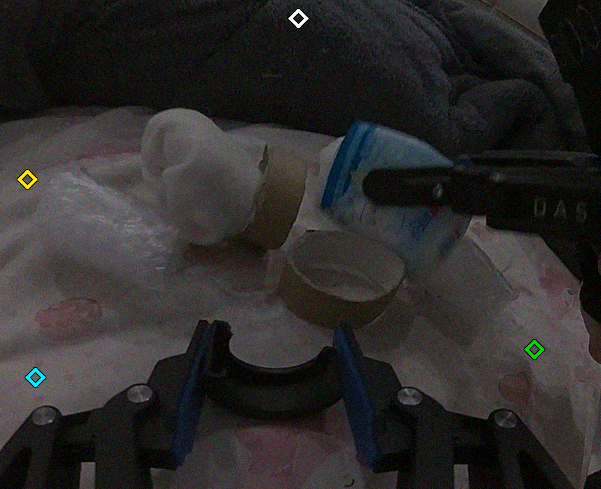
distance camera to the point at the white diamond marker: 8.7 inches
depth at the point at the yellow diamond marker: 5.7 inches
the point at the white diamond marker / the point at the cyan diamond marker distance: 11.0 inches
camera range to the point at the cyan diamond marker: 3.4 inches
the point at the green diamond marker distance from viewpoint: 6.8 inches
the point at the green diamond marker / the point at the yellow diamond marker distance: 12.9 inches
